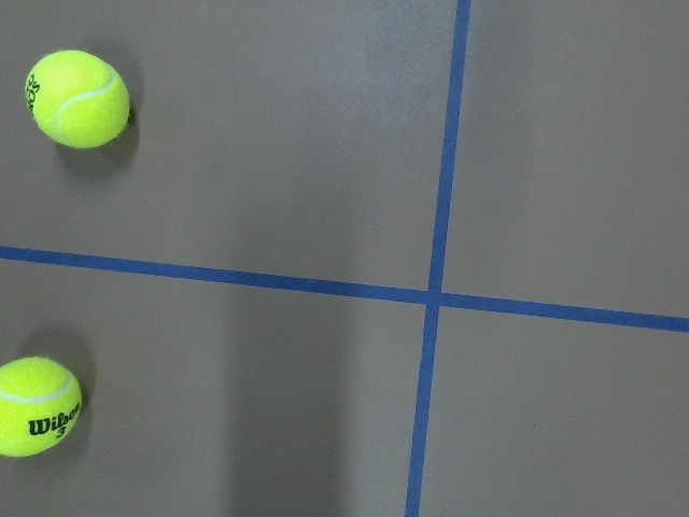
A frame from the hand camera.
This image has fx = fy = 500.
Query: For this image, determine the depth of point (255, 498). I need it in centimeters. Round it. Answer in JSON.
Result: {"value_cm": 38}
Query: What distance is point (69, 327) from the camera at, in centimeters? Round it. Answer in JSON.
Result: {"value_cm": 40}
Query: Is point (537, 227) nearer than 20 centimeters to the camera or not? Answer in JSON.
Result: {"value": false}
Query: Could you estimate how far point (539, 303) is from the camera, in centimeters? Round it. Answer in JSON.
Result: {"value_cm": 37}
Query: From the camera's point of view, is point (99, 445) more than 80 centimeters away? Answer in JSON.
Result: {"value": false}
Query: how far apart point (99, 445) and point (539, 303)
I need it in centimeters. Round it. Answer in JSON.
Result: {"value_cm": 36}
